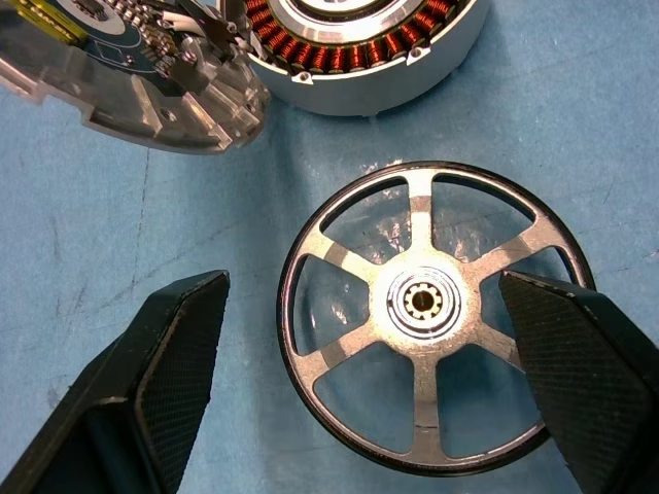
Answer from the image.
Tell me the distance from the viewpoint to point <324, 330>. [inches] About 5.4 in.
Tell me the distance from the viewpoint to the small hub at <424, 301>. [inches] About 4.3 in.
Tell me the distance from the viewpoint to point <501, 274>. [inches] About 4.1 in.
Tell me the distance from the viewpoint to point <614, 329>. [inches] About 2.7 in.
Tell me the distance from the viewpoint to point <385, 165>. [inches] About 5.6 in.
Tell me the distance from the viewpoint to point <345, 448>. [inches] About 5.1 in.
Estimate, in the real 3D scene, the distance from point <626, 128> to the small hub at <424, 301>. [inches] About 3.4 in.
